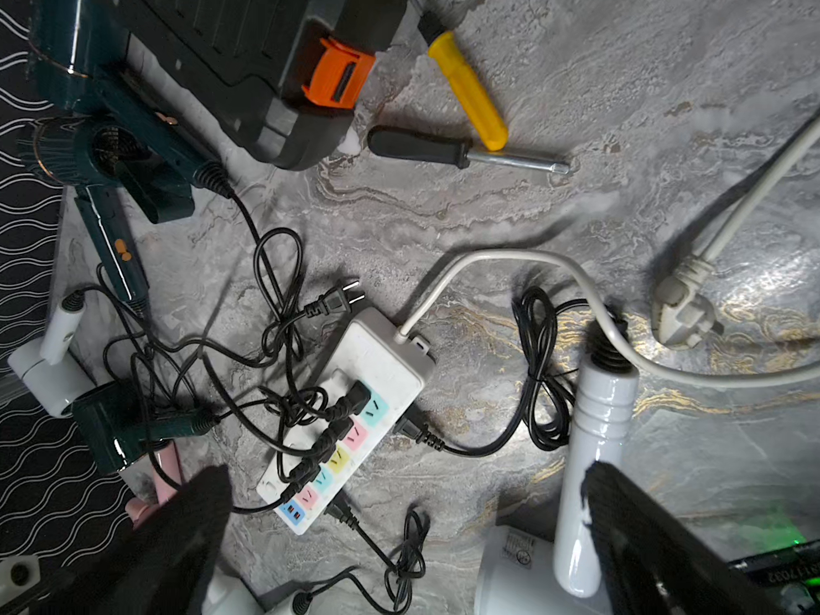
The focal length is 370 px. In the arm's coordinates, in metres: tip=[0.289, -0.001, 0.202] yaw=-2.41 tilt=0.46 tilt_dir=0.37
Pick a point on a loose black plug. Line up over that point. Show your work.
Loose black plug: at (337, 300)
Spot straight below the gripper: (528, 275)
Error right in the image ≈ -0.154 m
Error up in the image ≈ -0.037 m
Image right, in the arm's axes = (cos(yaw), sin(yaw)) = (cos(-2.41), sin(-2.41)) = (-0.744, -0.668)
Image up, in the arm's axes = (-sin(yaw), cos(yaw)) = (0.668, -0.744)
Move = error right × image right + error up × image up = -0.154 × (-0.744, -0.668) + (-0.037) × (0.668, -0.744) = (0.090, 0.130) m
Target = tip + move = (0.289, -0.001) + (0.090, 0.130) = (0.379, 0.129) m
Distance to move = √(0.090² + 0.130²) = 0.158 m
Lined up already (within 0.02 m)? 0.158 ≥ 0.02, so no
